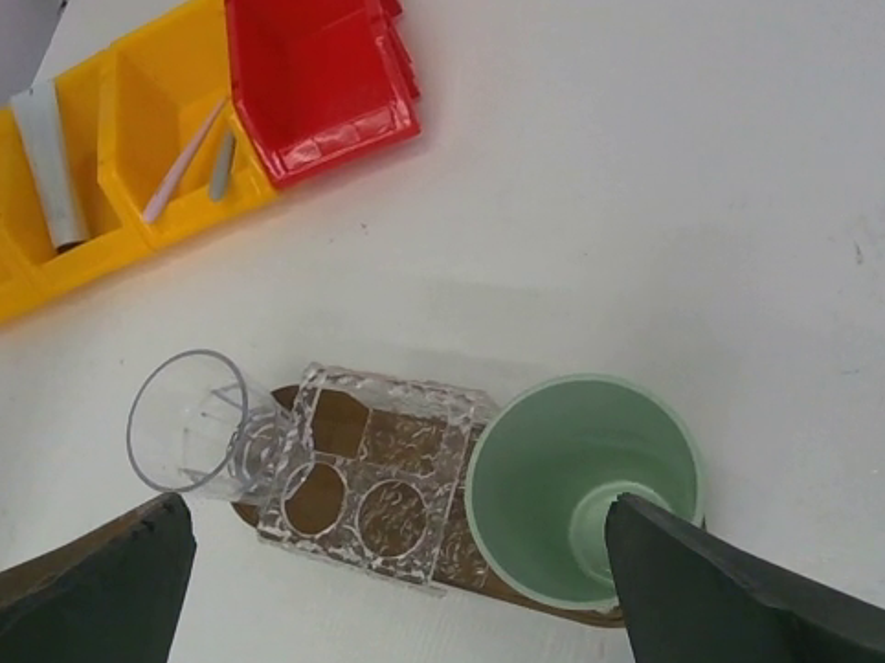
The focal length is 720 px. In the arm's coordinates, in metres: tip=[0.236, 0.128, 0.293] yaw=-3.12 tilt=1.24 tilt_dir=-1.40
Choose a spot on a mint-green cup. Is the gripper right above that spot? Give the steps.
Mint-green cup: pixel (581, 441)
Going straight down, the gripper lands at: (551, 578)
Offset right in the picture ≈ 0.009 m
Offset up in the picture ≈ 0.065 m
Picture right, in the arm's axes = (cos(yaw), sin(yaw)) = (cos(-3.12), sin(-3.12)) = (-1.000, -0.022)
Picture up, in the arm's axes = (-sin(yaw), cos(yaw)) = (0.022, -1.000)
Move = offset right × picture right + offset up × picture up = 0.009 × (-1.000, -0.022) + 0.065 × (0.022, -1.000) = (-0.008, -0.065) m
Goal = tip + move = (0.236, 0.128) + (-0.008, -0.065) = (0.228, 0.063) m
Distance to move = √((-0.008)² + (-0.065)²) = 0.065 m
Lined up (within 0.02 m)? 0.065 ≥ 0.02, so no
